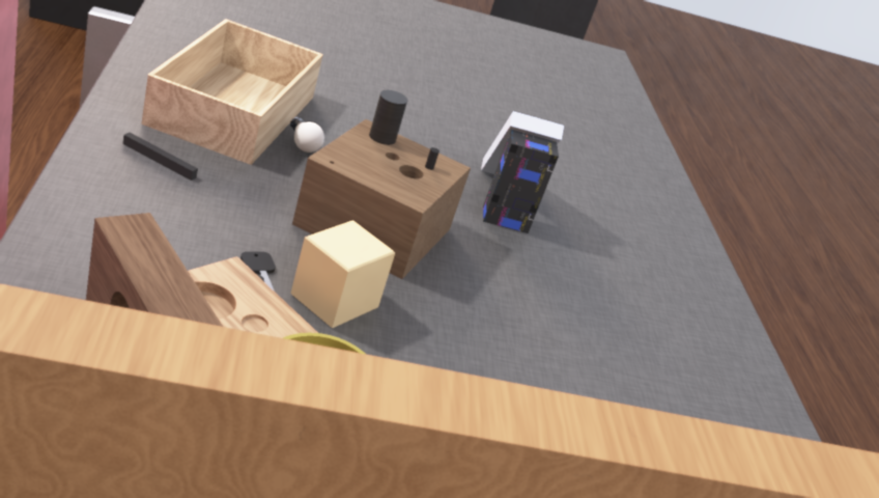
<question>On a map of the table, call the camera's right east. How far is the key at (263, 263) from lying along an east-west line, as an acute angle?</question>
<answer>66 deg</answer>
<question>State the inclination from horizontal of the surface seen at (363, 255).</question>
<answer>0 deg</answer>
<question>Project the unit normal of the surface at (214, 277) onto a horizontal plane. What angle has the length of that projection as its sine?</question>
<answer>1 deg</answer>
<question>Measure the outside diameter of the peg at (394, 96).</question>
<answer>3 centimeters</answer>
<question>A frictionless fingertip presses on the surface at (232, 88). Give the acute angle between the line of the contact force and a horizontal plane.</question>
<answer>90 deg</answer>
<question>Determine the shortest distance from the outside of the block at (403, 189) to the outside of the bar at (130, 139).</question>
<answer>11 centimeters</answer>
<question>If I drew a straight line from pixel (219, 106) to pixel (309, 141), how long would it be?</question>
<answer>10 centimeters</answer>
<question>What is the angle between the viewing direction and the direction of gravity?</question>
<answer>58 deg</answer>
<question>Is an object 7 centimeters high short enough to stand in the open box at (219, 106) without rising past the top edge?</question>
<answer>no</answer>
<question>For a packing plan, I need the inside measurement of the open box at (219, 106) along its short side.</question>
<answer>11 centimeters</answer>
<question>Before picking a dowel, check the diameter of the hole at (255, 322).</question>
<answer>2 centimeters</answer>
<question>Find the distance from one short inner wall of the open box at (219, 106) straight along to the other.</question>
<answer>18 centimeters</answer>
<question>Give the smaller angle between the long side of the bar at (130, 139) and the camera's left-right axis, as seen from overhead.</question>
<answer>26 deg</answer>
